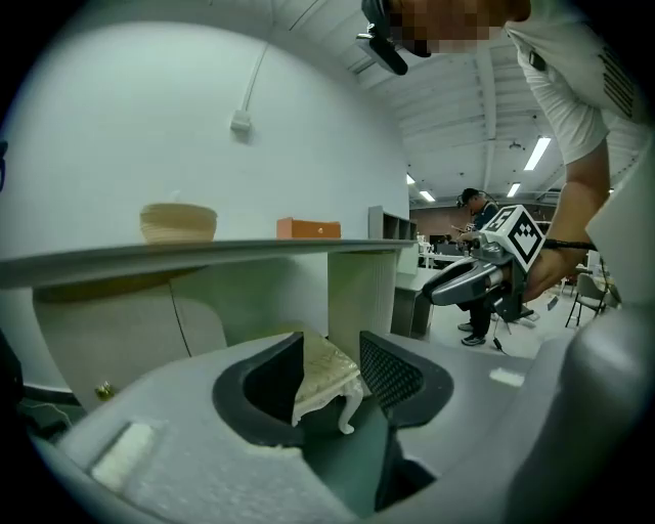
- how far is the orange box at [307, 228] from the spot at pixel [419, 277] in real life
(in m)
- 1.211 m
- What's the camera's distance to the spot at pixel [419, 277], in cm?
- 131.2 cm
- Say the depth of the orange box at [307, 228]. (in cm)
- 56.7 cm
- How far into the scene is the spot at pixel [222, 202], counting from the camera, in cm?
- 56.1 cm
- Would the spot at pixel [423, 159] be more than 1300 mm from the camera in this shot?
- yes
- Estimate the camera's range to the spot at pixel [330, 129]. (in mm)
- 890 mm
